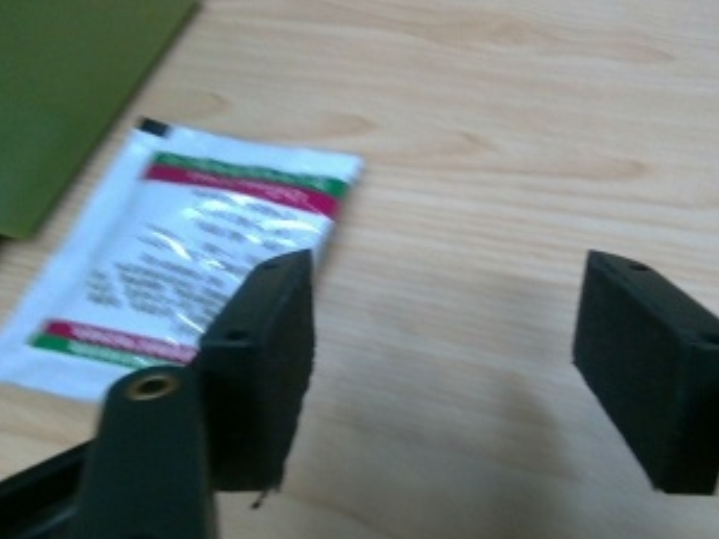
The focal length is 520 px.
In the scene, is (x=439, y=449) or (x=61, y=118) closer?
(x=439, y=449)

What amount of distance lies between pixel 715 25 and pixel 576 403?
0.544 feet

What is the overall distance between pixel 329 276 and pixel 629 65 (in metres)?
0.132

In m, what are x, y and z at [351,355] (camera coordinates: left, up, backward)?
(0.002, -0.020, -0.124)

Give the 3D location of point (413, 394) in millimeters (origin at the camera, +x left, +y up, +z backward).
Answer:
(-12, -28, -118)

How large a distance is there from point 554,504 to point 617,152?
0.105 m

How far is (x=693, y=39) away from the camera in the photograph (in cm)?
18.2

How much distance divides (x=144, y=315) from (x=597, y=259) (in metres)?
0.099

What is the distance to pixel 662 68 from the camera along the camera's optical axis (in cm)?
17.4

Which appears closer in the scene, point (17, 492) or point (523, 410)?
point (17, 492)

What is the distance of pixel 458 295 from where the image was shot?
0.131 m

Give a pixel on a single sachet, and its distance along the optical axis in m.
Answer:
[176,262], 0.131 m

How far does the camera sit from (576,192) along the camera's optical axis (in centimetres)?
14.6

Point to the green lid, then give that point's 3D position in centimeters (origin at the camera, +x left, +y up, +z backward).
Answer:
(5, 89), at (8.5, 4.4, -13.1)

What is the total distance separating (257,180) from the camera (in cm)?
14.4

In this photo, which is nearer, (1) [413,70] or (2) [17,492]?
(2) [17,492]

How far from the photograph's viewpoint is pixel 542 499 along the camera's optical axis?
0.104 metres

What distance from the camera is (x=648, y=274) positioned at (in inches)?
3.25

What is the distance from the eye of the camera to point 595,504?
103mm
